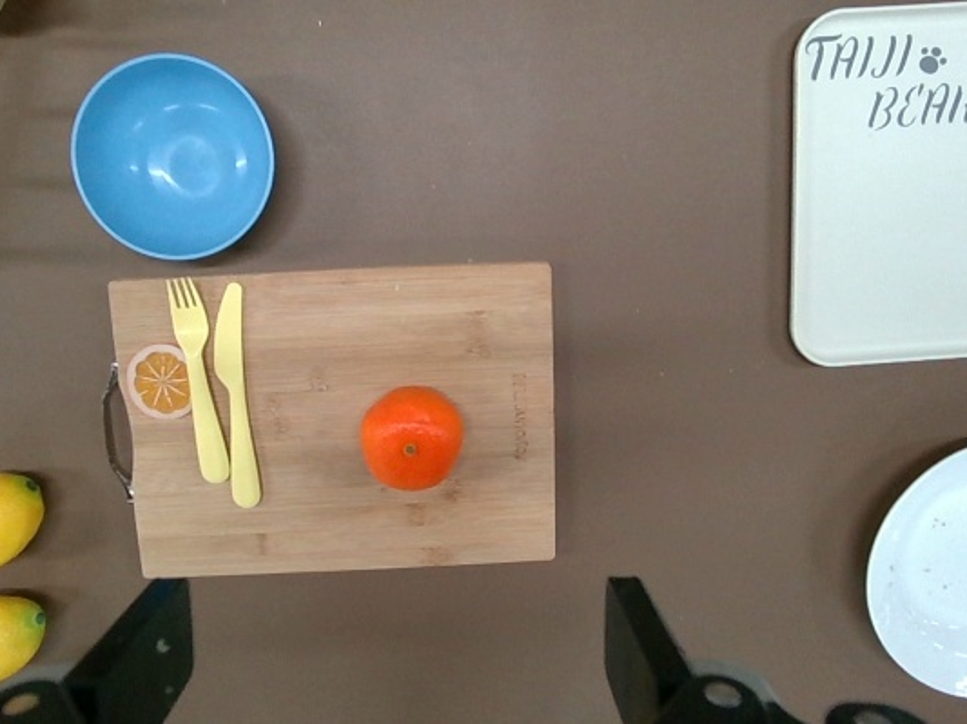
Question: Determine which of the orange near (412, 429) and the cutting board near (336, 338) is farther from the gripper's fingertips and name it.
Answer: cutting board

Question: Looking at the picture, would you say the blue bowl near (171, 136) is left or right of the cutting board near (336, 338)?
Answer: left

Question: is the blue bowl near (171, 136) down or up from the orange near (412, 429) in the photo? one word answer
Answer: up

